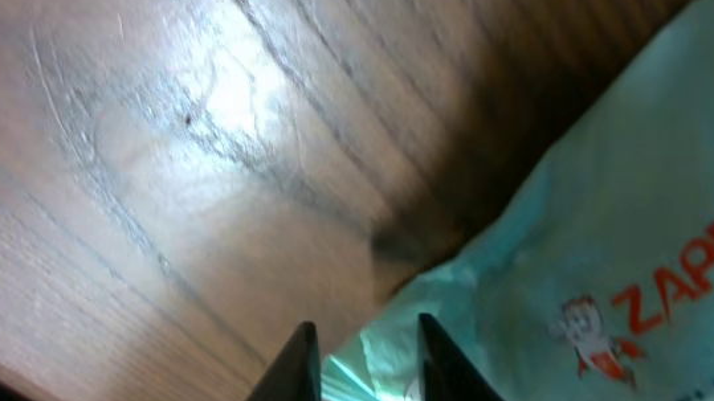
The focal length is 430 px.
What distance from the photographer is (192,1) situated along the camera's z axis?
0.283 feet

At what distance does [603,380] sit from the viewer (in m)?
0.068

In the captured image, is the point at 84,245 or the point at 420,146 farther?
the point at 84,245

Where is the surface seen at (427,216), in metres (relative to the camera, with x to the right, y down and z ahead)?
(0.017, 0.004, 0.107)

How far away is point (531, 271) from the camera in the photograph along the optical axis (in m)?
0.080

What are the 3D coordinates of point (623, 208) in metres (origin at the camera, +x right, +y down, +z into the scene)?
(0.042, 0.001, 0.067)

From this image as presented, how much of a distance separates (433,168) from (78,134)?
90 millimetres

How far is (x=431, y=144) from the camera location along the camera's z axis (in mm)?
96

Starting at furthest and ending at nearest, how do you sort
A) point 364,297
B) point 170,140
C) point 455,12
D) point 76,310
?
point 76,310
point 364,297
point 170,140
point 455,12

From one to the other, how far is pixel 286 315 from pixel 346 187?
0.054 m

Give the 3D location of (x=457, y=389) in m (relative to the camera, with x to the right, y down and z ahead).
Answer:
(0.015, 0.028, 0.063)

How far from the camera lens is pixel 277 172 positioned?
4.19 inches

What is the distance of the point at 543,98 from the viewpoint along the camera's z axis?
0.283ft

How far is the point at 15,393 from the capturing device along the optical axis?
0.197 meters

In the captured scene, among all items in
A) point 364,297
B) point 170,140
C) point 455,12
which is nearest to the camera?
point 455,12

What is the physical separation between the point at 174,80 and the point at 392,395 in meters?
0.091

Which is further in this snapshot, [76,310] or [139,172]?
[76,310]

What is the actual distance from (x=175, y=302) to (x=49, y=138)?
0.062 meters

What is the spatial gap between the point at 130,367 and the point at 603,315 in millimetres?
170

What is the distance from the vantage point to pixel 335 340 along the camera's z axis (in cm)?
13.9

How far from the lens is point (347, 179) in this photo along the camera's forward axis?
0.104m
